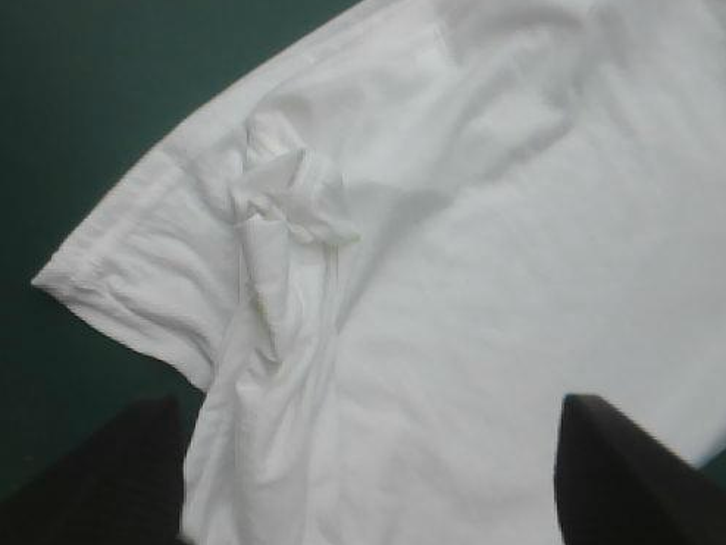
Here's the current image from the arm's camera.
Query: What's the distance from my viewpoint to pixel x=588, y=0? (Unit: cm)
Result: 40.0 centimeters
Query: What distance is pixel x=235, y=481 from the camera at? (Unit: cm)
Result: 32.6 centimeters
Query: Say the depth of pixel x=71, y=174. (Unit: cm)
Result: 35.6 centimeters
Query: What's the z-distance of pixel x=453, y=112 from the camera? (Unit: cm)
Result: 37.5 centimeters
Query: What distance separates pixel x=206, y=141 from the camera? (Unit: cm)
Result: 36.3 centimeters
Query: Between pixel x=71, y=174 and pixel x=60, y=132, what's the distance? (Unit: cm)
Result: 2.1 centimeters
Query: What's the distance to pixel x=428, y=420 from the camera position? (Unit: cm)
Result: 35.6 centimeters
